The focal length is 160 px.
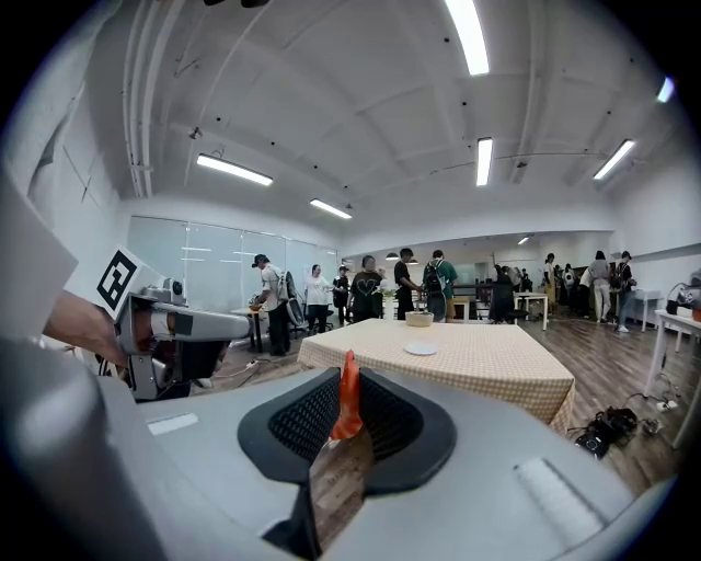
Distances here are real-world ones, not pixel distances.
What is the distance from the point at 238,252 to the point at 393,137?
12.241 feet

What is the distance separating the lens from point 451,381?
45.2 cm

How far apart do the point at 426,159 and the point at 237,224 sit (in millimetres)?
4206

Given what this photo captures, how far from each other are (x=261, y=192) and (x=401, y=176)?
132.13 inches

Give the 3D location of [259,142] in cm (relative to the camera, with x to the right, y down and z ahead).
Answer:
(-160.8, -246.6, 217.4)

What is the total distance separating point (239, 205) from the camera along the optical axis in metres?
2.975

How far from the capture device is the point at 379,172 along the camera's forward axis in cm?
338.3

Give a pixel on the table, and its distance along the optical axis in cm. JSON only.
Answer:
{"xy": [494, 367], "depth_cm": 43.2}

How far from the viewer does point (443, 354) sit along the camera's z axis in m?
0.619

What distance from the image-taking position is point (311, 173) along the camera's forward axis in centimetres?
318.4

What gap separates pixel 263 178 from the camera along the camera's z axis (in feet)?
7.270

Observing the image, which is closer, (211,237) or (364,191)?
(211,237)

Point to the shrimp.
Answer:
[347, 402]

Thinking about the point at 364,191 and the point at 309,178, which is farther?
the point at 364,191

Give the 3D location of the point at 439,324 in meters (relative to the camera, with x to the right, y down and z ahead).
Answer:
(0.663, 0.312, 1.122)

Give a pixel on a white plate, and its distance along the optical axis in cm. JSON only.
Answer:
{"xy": [418, 350], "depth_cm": 68.0}

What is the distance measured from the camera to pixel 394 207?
171.45 inches

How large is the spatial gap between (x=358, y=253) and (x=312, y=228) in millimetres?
1584

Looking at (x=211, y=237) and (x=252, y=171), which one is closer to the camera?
(x=252, y=171)

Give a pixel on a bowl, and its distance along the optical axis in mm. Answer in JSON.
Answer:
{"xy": [418, 319], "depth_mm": 1121}

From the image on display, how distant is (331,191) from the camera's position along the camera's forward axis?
3.937 metres
